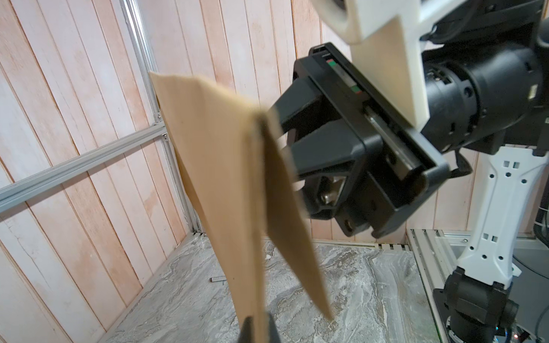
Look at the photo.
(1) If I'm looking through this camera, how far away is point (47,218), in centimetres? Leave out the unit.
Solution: 50.0
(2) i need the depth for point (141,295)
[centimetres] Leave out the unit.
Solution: 66.8
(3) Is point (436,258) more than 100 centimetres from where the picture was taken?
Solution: no
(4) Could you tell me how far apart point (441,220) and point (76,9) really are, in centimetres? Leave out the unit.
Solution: 107.0
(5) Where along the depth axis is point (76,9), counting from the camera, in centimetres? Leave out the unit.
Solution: 58.3
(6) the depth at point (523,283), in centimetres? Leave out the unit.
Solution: 57.0
